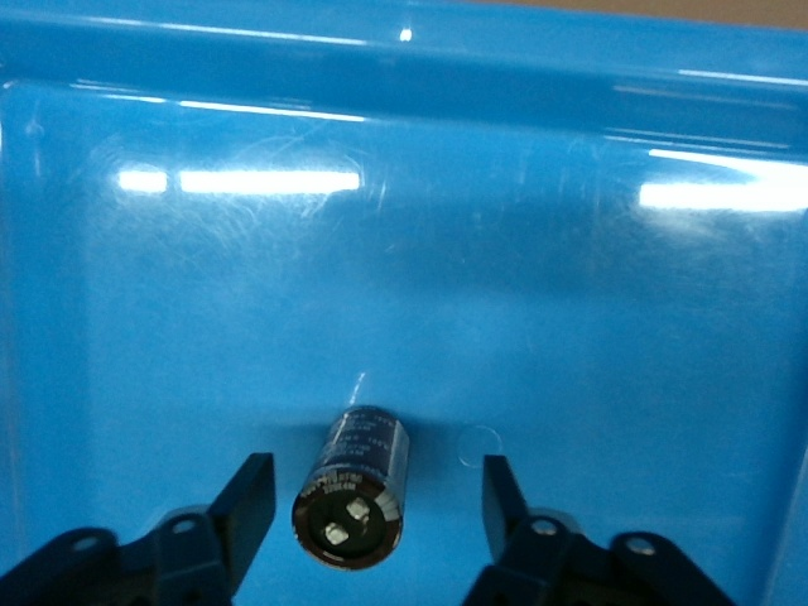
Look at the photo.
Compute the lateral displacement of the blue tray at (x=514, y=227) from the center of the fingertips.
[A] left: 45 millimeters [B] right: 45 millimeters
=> B
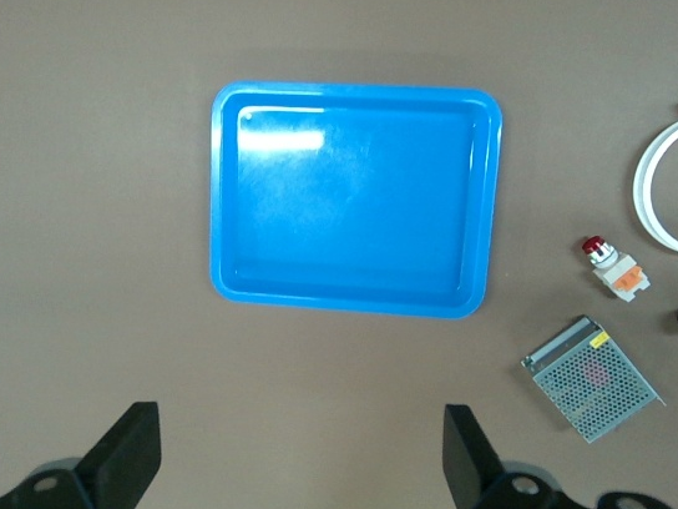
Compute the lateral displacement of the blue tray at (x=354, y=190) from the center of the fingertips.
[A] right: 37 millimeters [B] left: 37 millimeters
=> A
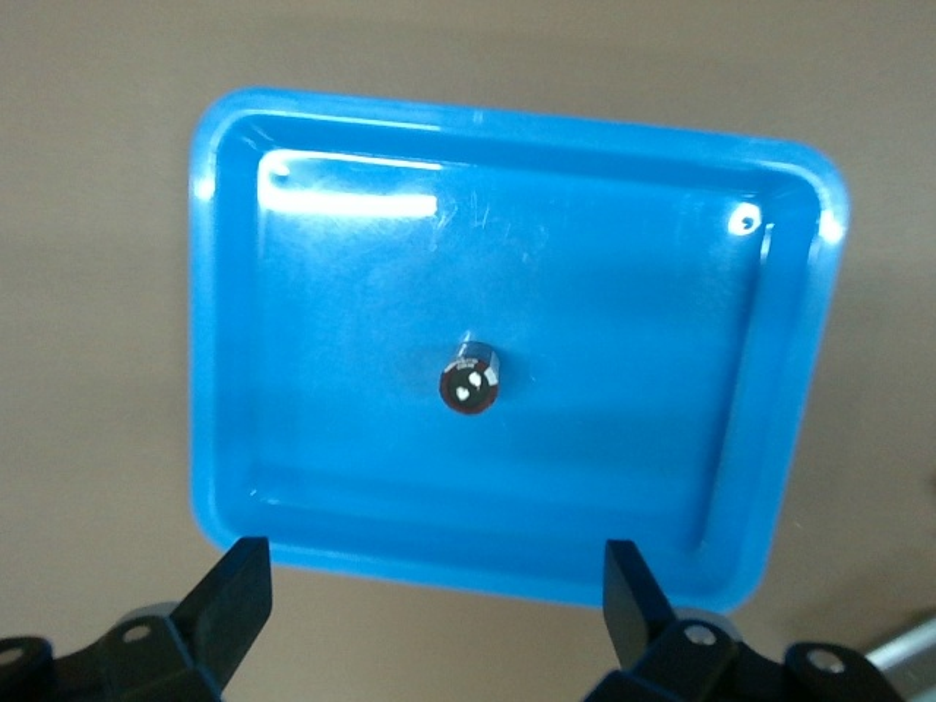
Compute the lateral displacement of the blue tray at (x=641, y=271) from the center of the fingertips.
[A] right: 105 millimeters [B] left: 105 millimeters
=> A
